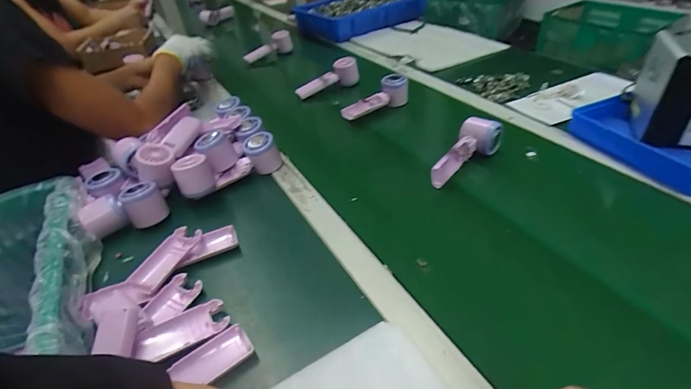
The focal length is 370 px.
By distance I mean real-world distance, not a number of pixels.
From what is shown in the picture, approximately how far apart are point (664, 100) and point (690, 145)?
9.0 cm

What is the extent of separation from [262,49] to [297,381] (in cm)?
106.8

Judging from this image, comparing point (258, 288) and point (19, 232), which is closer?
point (258, 288)

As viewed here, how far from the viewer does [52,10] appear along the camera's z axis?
164.8cm

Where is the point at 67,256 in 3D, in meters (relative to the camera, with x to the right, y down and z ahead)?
(-0.346, 0.077, 0.461)

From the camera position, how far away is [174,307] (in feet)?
1.535

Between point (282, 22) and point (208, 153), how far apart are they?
1418mm

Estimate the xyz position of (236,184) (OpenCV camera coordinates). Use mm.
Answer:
(-190, -17, 645)

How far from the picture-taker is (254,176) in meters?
0.655

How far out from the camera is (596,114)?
26.19 inches

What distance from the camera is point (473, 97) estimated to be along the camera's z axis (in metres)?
0.809

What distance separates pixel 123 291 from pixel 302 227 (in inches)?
9.70

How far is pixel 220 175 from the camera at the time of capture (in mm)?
653

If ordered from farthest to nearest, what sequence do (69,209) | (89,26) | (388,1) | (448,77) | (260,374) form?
(89,26) → (388,1) → (448,77) → (69,209) → (260,374)

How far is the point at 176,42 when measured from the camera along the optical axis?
98.2 cm

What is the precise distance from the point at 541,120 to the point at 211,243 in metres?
0.627

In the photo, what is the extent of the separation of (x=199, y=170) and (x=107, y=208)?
140 millimetres

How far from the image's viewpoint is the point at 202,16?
1845mm

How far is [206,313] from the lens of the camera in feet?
1.408

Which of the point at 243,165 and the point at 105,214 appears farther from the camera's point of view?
the point at 243,165

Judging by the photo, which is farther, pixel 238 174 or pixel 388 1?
pixel 388 1

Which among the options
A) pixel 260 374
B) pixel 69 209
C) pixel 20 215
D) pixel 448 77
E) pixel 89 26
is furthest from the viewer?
pixel 89 26

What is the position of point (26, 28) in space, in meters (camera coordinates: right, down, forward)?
(-0.498, -0.258, 0.582)
